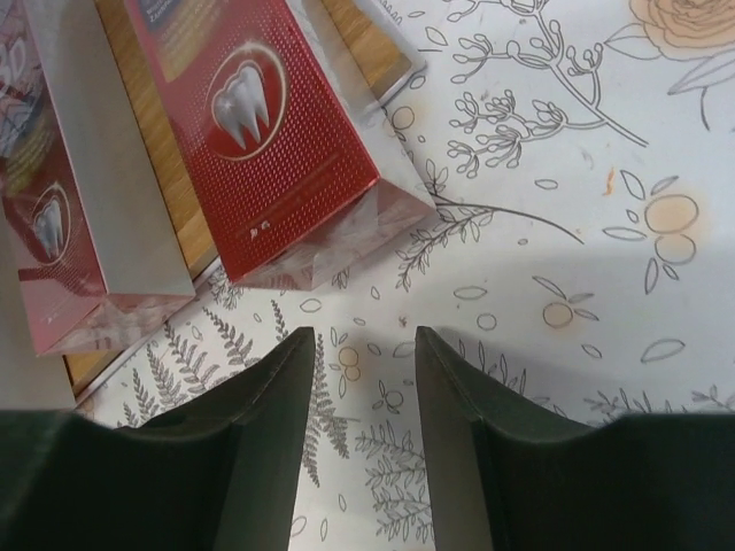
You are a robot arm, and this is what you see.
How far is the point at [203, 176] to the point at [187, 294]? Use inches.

2.9

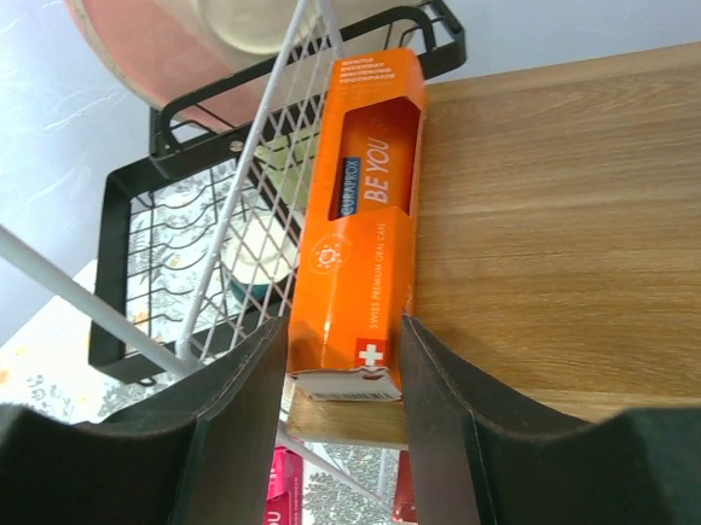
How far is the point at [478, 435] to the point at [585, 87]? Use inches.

8.3

